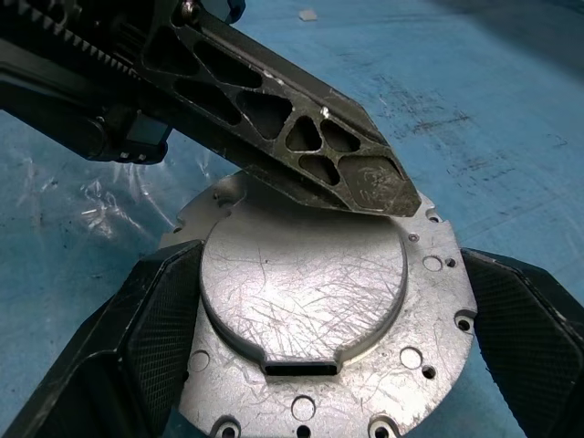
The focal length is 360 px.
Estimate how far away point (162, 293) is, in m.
0.07
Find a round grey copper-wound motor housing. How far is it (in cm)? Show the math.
Position in the image: (333, 330)
Opposite edges: (201, 305), (475, 305)
Span in the image = 475 - 201 = 274 px
True span ≈ 6.5 cm
Depth = focal length · true span / span in the image = 360 · 6.5 / 274 = 8.5 cm
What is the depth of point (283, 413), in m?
0.07
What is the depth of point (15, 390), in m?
0.10
